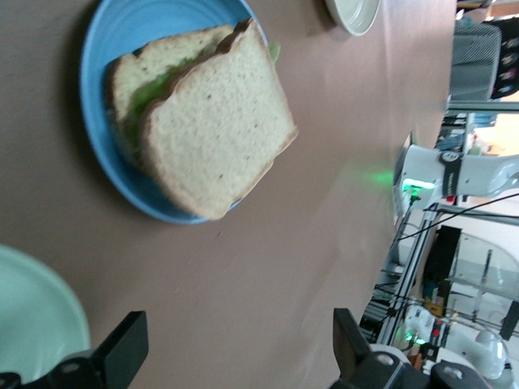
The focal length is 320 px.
end effector to the bread slice at (213,137) axial - 9 cm
side shift to align with the bread slice at (213,137) - left 3 cm
the plate at (123,24) forward separation from the fingertips along the approach axis - 7 cm
the plate at (123,24) left or right of hand - left
up-down alignment to the plate at (123,24), tool frame - up 18 cm
